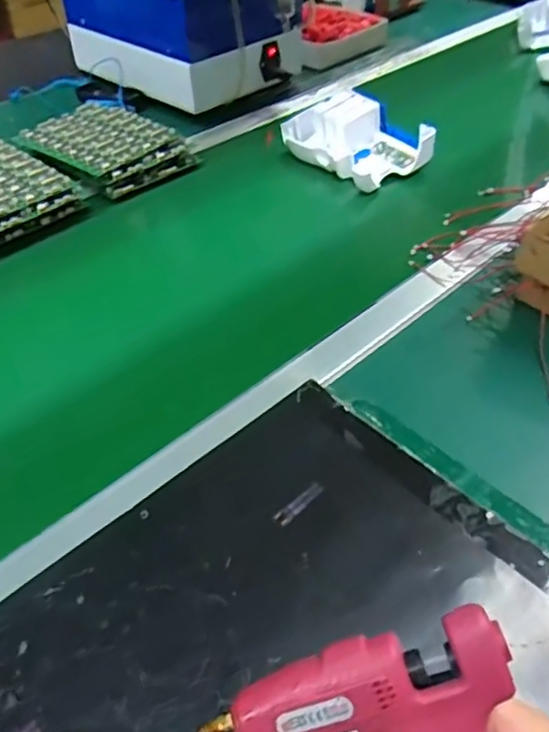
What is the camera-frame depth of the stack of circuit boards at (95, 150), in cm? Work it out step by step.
Edge pixels: (14, 138), (197, 164)
Real span parallel to the image plane ≈ 26.1 cm
Span in pixels = sqrt((197 - 14)^2 + (164 - 138)^2) = 185 px
Focal length ≈ 620 px
Distance = focal length * real span / span in pixels = 620 * 26.1 / 185 = 87.5 cm
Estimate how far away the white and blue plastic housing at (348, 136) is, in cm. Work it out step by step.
Edge pixels: (301, 111), (421, 168)
Real span parallel to the image plane ≈ 18.7 cm
Span in pixels = sqrt((421 - 301)^2 + (168 - 111)^2) = 133 px
Distance = focal length * real span / span in pixels = 620 * 18.7 / 133 = 87.2 cm
